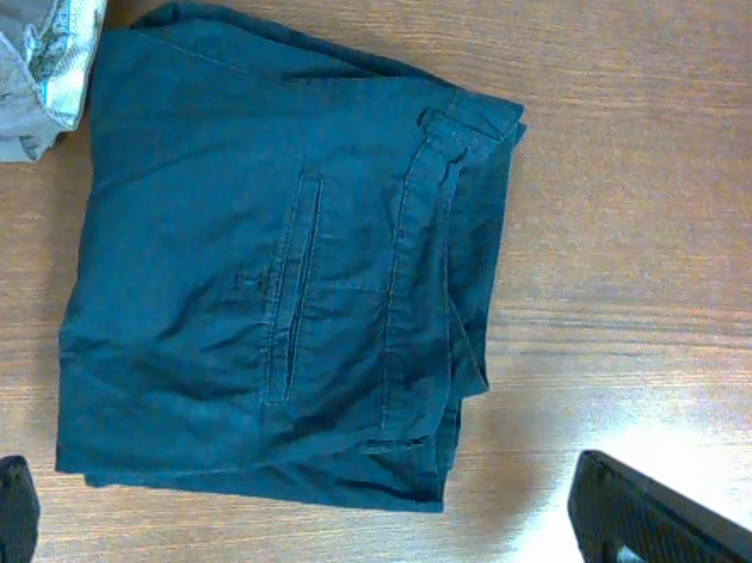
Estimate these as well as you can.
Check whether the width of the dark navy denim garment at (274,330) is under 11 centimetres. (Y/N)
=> N
